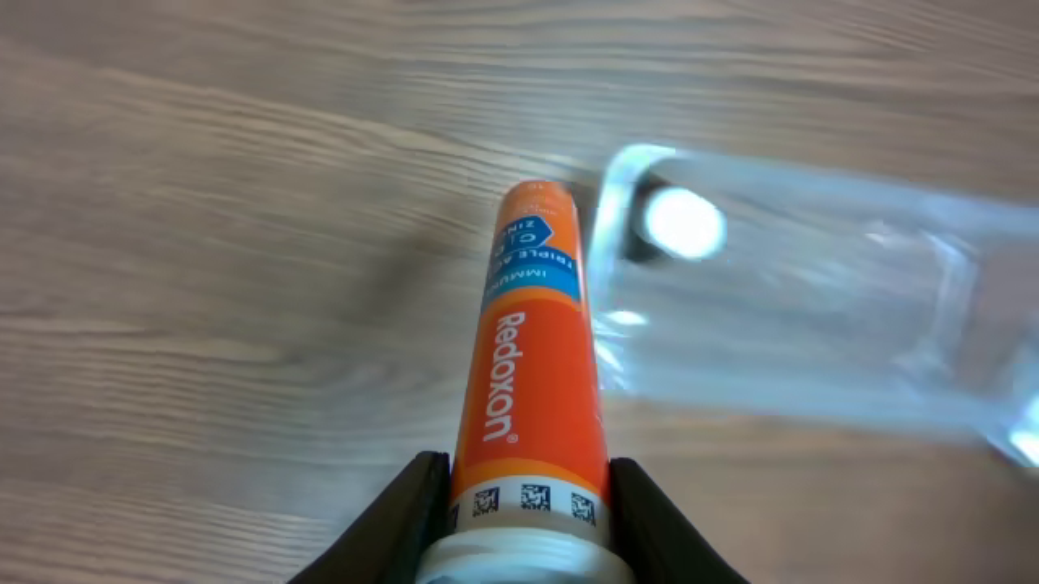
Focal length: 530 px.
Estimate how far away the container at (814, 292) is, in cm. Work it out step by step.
Physical span ~ 18.0 cm
Edges: (802, 416), (843, 175)
Span in the image = sqrt((843 - 802)**2 + (416 - 175)**2) = 244 px
Depth = focal length * physical span / span in the image = 530 * 18.0 / 244 = 39.1 cm
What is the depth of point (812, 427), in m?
0.401
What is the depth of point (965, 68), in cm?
36.9
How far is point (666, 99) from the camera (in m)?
0.351
